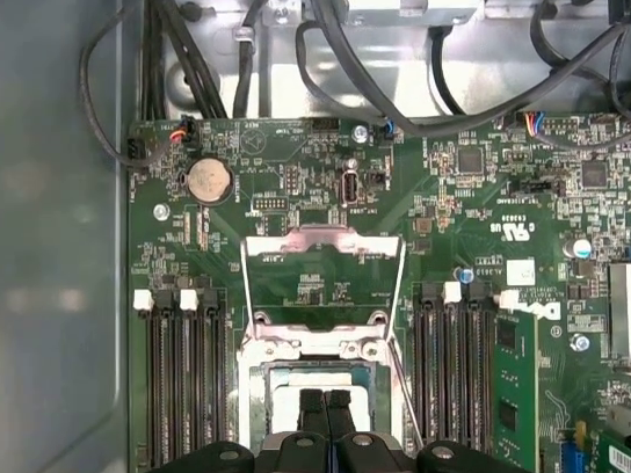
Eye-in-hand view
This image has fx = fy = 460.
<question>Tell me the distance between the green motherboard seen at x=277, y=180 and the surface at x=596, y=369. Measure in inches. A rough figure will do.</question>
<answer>My estimate is 7 inches.</answer>
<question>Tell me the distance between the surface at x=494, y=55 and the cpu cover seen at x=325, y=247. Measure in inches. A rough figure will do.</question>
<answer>My estimate is 5 inches.</answer>
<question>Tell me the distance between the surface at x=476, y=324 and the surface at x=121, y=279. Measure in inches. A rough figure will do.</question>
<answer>My estimate is 6 inches.</answer>
